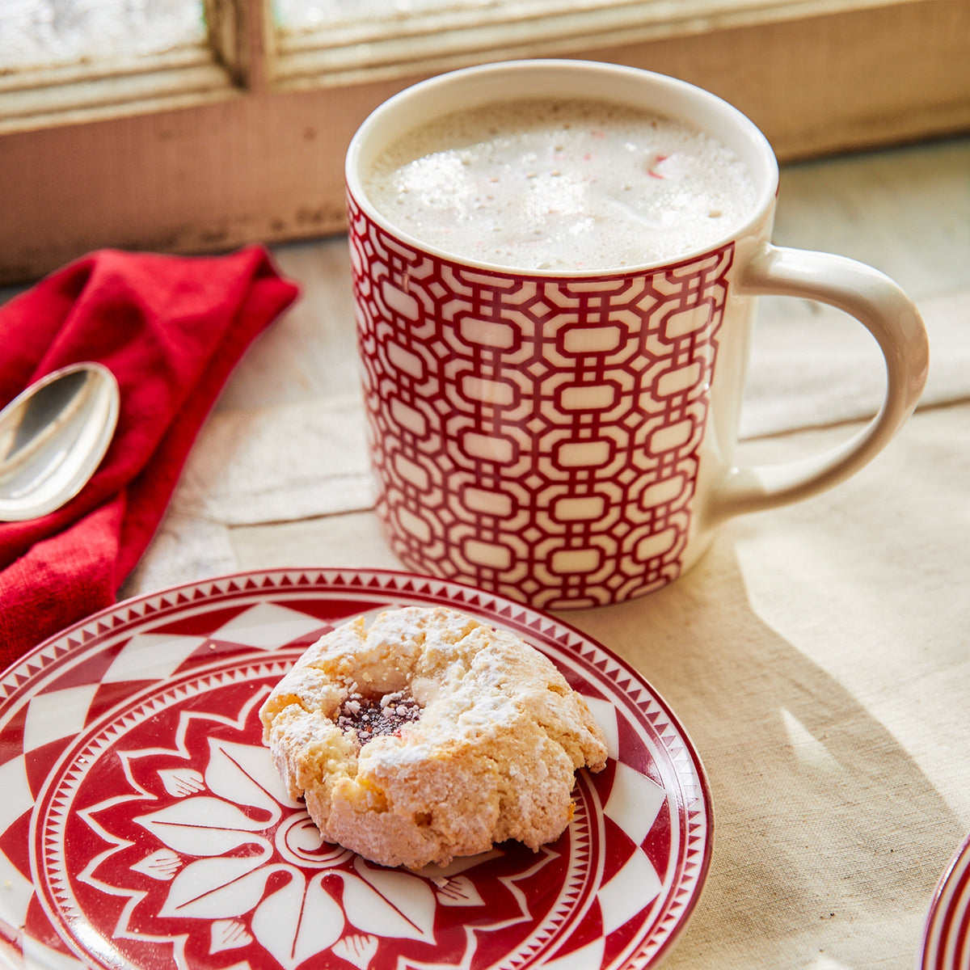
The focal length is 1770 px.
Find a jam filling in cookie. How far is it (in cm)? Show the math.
Location: (377, 714)
Edges: (336, 721), (420, 708)
Size in the image = √((420 - 336)² + (721 - 708)²) = 85 px
True size ≈ 1.6 cm
Depth = focal length · true size / size in the image = 1770 · 1.6 / 85 = 33.3 cm
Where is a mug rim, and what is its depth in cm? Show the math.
Location: (626, 73)
Edges: (347, 149), (775, 157)
Size in the image = √((775 - 347)² + (157 - 149)²) = 428 px
True size ≈ 9.0 cm
Depth = focal length · true size / size in the image = 1770 · 9.0 / 428 = 37.2 cm
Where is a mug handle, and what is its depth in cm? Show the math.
Location: (891, 340)
Edges: (791, 501), (863, 265)
Size in the image = √((863 - 791)² + (501 - 265)²) = 247 px
True size ≈ 4.9 cm
Depth = focal length · true size / size in the image = 1770 · 4.9 / 247 = 35.1 cm
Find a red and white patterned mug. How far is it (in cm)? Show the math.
Location: (584, 370)
Edges: (365, 399), (923, 331)
Size in the image = √((923 - 365)² + (399 - 331)²) = 562 px
True size ≈ 11.4 cm
Depth = focal length · true size / size in the image = 1770 · 11.4 / 562 = 35.9 cm
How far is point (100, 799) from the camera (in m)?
0.33
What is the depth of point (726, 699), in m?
0.37
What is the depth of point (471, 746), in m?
0.31
